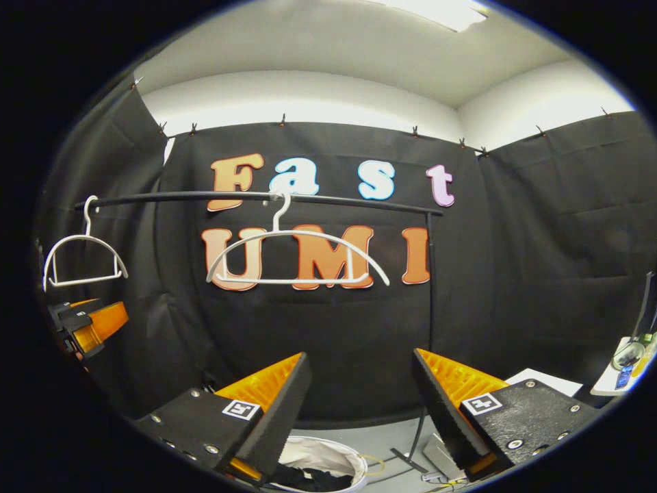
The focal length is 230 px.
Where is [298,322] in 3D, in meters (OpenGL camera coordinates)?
(-0.155, -0.421, -1.016)

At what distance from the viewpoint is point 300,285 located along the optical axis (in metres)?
1.03

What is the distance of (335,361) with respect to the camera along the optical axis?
1.00 meters

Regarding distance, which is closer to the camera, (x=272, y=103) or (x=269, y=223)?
(x=269, y=223)

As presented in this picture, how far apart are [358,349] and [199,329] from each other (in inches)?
32.74

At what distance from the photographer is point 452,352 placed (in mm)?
1066

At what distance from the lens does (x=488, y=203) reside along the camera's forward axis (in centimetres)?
120.4

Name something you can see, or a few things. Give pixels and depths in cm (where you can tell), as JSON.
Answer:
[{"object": "black rail", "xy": [256, 196], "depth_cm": 43.0}, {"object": "end hanger", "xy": [83, 260]}, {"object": "laundry hamper", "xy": [353, 469]}]

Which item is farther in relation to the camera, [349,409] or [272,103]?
[272,103]

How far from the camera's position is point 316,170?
3.551ft

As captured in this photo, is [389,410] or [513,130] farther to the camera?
[513,130]

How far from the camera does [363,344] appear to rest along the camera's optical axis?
40.10 inches

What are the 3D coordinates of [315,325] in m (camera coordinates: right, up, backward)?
(-0.071, -0.443, -1.022)

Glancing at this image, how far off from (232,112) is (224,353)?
188.5cm

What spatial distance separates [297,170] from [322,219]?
326 mm

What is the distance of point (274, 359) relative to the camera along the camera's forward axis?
3.227 ft

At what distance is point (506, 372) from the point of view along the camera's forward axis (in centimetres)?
86.1

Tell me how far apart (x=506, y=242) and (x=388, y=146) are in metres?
1.03
